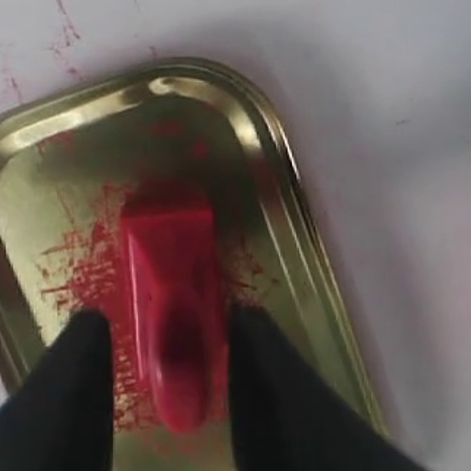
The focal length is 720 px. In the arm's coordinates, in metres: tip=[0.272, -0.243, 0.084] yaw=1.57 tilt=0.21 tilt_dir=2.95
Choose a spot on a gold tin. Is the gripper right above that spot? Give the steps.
Gold tin: at (35, 191)
Spot straight below the gripper: (164, 325)
Offset right in the picture ≈ -0.029 m
Offset up in the picture ≈ 0.017 m
Picture right, in the arm's axes = (cos(yaw), sin(yaw)) = (cos(1.57), sin(1.57)) = (0.001, 1.000)
Picture up, in the arm's axes = (-sin(yaw), cos(yaw)) = (-1.000, 0.001)
Move = offset right × picture right + offset up × picture up = -0.029 × (0.001, 1.000) + 0.017 × (-1.000, 0.001) = (-0.017, -0.029) m
Target = tip + move = (0.272, -0.243) + (-0.017, -0.029) = (0.255, -0.272) m
Length of the move = √((-0.017)² + (-0.029)²) = 0.034 m
Lined up (within 0.02 m)? 0.034 ≥ 0.02, so no
